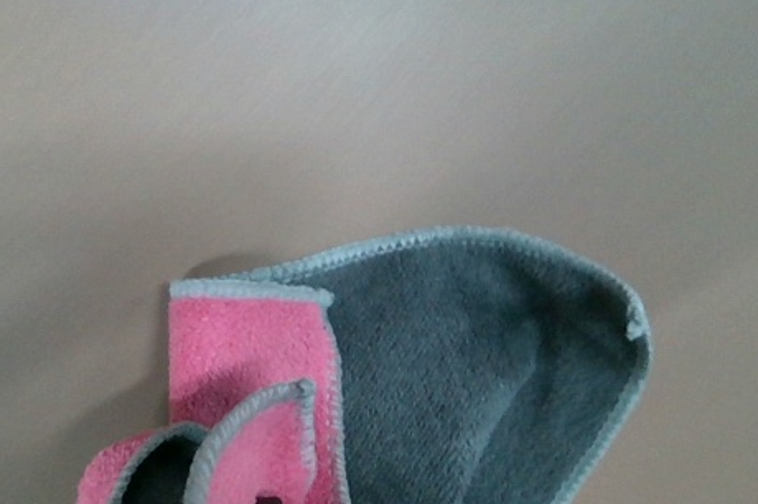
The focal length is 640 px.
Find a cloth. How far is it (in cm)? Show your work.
Position in the image: (425, 387)
Edges: (150, 432), (623, 421)
Size in pixels = sqrt((623 - 150)^2 + (432 - 421)^2) = 473 px
True size: about 13.1 cm
Depth = focal length * true size / size in pixels = 640 * 13.1 / 473 = 17.7 cm
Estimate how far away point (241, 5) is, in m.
0.176
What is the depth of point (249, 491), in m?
0.148
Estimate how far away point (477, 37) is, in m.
0.187
